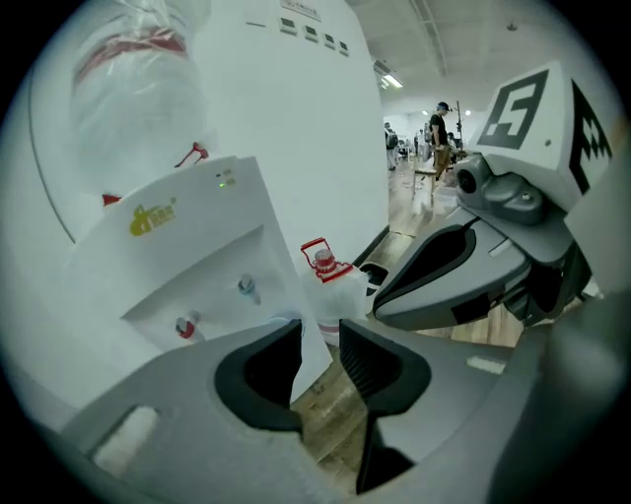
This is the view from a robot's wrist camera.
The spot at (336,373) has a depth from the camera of 58.4cm.
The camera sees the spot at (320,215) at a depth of 66.8cm.
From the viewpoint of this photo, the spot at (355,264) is 108.5cm away.
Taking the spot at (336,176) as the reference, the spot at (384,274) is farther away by 13.2cm.
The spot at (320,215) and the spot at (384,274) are 49.8cm apart.
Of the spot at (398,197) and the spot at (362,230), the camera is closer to the spot at (362,230).
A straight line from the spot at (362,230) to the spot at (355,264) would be 25.4cm long.
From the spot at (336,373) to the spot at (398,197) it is 258.6cm.
